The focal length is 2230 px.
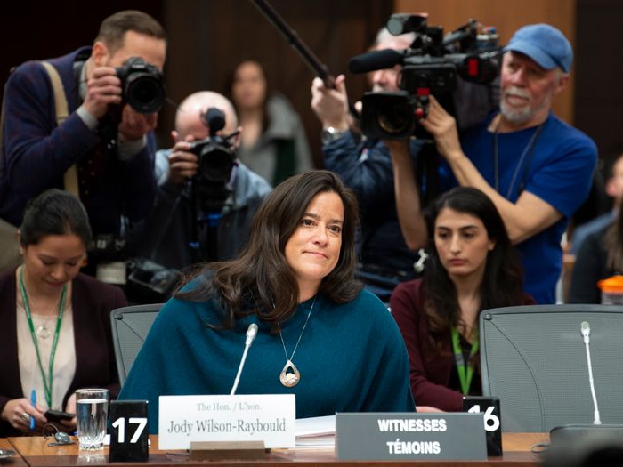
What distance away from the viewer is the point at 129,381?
5438 millimetres

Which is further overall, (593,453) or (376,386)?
(376,386)

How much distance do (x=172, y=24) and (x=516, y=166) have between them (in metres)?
6.49

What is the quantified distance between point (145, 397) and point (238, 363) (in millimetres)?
237

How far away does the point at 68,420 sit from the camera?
21.1 feet

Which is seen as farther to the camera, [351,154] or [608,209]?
[608,209]

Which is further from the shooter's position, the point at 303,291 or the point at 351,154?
the point at 351,154

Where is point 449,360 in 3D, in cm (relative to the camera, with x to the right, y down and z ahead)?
(44, 41, 715)

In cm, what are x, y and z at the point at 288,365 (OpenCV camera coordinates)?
(-6, 32, 542)

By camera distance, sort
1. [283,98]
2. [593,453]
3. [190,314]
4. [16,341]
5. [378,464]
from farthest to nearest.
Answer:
[283,98] → [16,341] → [190,314] → [378,464] → [593,453]

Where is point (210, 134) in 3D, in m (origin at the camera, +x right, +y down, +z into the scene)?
(-0.36, -0.35, 7.93)

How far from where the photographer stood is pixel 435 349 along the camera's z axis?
7.19m

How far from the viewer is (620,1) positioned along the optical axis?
14922 mm

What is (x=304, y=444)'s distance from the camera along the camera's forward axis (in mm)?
4661

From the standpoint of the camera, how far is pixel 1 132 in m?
7.57

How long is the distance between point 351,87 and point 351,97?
0.23 ft

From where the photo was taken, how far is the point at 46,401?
22.6ft

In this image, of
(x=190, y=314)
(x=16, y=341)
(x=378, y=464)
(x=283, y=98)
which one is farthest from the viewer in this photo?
(x=283, y=98)

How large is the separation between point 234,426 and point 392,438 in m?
0.30

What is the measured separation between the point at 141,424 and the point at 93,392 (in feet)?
1.50

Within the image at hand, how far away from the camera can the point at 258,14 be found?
46.2ft

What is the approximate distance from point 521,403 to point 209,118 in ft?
7.09

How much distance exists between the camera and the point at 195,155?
25.7 feet
